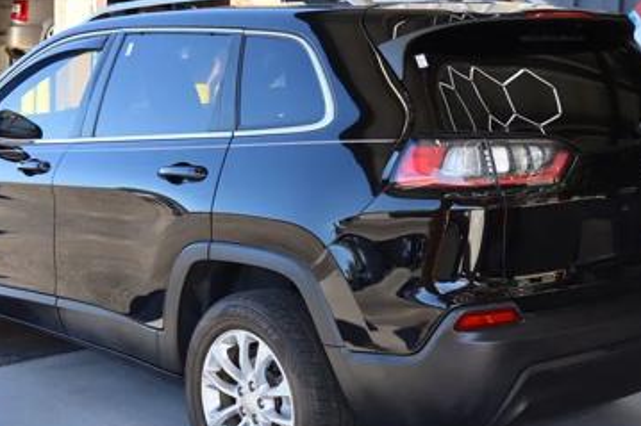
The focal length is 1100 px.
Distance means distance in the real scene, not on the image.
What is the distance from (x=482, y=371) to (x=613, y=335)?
510 millimetres

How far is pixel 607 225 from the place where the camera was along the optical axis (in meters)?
3.53

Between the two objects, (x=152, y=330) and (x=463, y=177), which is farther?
(x=152, y=330)

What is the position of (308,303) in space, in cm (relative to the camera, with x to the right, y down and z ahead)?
(-4, 30, 358)

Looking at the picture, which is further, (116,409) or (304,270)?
(116,409)

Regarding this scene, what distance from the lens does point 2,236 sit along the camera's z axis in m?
5.13

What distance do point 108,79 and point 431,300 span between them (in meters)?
2.06

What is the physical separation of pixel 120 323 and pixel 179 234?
598mm

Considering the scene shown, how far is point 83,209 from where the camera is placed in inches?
180

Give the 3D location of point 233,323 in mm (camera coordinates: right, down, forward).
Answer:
(-306, 387, 3848)

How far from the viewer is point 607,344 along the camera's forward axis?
11.4 feet

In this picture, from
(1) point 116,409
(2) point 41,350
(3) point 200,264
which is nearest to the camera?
(3) point 200,264

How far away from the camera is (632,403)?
4.95 meters

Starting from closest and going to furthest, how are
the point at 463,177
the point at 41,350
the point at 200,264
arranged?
the point at 463,177, the point at 200,264, the point at 41,350

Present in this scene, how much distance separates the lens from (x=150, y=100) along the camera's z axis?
14.6ft

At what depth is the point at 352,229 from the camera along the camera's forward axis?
3424mm

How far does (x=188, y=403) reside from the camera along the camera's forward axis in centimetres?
412

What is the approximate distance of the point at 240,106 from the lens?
4.00 m

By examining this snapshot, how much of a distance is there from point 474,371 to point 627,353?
1.97ft

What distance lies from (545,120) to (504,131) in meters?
0.21

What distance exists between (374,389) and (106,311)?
1.53 meters

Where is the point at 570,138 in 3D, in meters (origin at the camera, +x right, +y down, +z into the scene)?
(0.80, -0.24, 3.51)

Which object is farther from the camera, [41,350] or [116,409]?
[41,350]
